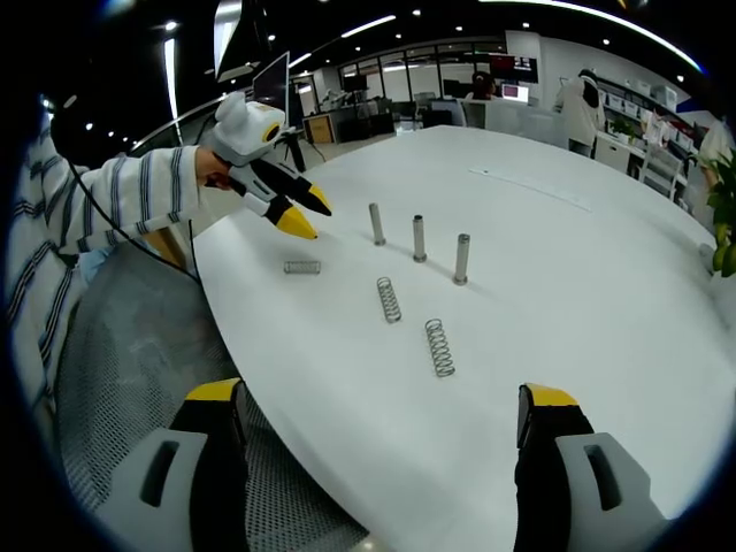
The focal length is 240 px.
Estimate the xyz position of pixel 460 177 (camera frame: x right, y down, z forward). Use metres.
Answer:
(0.180, -0.225, 0.475)

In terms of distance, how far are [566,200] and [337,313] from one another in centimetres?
48.7

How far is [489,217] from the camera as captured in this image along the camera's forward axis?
34.5 centimetres

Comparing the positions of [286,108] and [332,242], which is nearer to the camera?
[332,242]

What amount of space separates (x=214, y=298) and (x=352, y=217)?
10.24 inches

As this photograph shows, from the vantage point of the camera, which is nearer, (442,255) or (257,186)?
(257,186)

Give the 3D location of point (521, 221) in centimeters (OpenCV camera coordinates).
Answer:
(22.8, -9.5, 32.9)

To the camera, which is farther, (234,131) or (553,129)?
(553,129)

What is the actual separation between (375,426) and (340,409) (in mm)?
32

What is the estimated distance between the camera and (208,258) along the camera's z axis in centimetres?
40.3

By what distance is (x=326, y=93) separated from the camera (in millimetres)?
4380

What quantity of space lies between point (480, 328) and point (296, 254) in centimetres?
27.0

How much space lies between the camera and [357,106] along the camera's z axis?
13.682 ft

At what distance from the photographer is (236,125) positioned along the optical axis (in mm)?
184

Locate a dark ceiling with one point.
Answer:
[460,25]

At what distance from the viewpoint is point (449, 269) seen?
0.277 m

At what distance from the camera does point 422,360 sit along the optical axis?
0.659 ft

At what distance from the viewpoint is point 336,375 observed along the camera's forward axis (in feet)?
0.664
